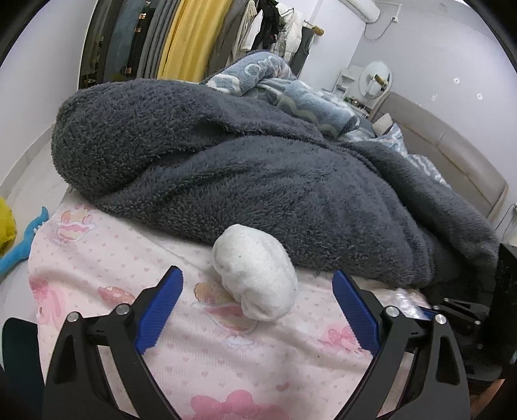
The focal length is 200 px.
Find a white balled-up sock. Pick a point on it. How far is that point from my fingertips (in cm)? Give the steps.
Where the fingertips would meet: pixel (256, 266), depth ≈ 13.1 cm
White balled-up sock: pixel (255, 275), depth ≈ 10.6 cm
Ahead = object depth - fingertip depth = 10.6 - 13.1 = -2.5 cm
Right of the fingertips ≈ -0.1 cm
Down from the fingertips ≈ -0.1 cm
Total distance = √(ahead² + right² + down²) = √((-2.5)² + (-0.1)² + (-0.1)²) = 2.5 cm
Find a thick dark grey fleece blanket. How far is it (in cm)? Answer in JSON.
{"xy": [258, 168], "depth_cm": 16.5}
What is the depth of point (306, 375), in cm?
10.4
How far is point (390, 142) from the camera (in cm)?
71.3
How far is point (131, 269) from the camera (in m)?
0.119
